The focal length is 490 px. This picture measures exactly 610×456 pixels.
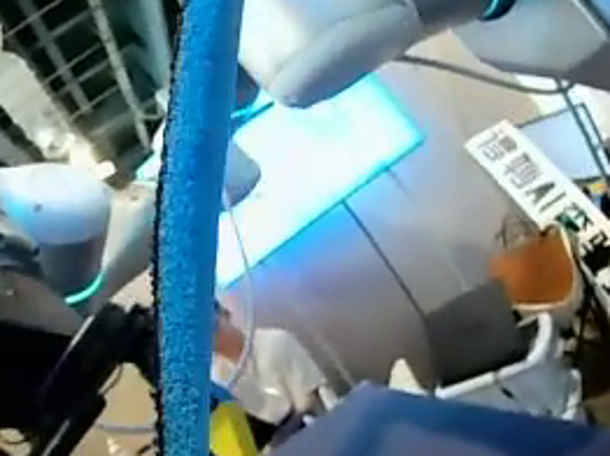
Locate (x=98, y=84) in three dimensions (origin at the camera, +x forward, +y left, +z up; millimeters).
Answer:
(6269, 2710, 2117)

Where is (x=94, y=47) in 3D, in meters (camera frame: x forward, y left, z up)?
(5.767, 2.562, 2.500)

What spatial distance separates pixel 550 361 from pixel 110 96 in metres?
6.746

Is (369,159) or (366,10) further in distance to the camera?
(369,159)

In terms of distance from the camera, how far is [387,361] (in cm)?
210.0

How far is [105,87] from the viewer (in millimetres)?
6408

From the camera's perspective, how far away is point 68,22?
5169 millimetres

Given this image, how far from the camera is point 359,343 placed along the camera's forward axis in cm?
211.7

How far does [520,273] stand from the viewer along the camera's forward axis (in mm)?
1681

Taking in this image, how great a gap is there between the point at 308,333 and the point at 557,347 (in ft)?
3.527

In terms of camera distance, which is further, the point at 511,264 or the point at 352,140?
the point at 352,140

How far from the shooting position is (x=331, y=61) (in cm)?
36.7

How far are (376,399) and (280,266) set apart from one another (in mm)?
1295

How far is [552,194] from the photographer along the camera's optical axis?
7.016 ft

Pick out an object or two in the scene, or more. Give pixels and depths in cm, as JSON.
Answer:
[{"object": "insole", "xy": [203, 285], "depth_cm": 5.9}]

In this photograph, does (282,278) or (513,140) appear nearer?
(282,278)

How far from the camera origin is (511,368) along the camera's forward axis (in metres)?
1.356

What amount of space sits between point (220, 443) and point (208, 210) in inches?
6.38
